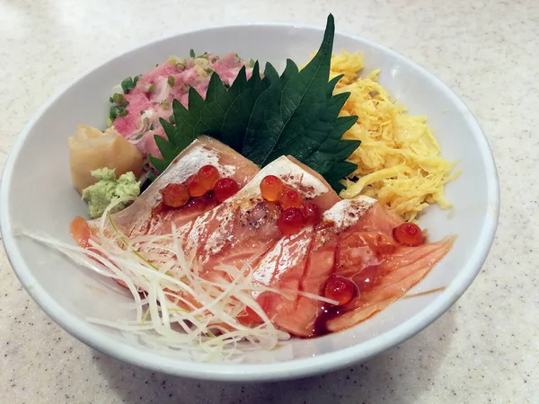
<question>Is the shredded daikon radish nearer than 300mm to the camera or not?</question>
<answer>yes</answer>
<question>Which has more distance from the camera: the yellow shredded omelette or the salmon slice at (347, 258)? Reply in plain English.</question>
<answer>The yellow shredded omelette sits farther back.</answer>
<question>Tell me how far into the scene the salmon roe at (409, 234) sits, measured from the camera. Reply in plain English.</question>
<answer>The depth is 194mm.</answer>
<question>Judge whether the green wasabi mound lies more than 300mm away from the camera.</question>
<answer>no</answer>
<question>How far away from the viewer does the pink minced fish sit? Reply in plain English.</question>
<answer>The camera is 231mm from the pink minced fish.</answer>
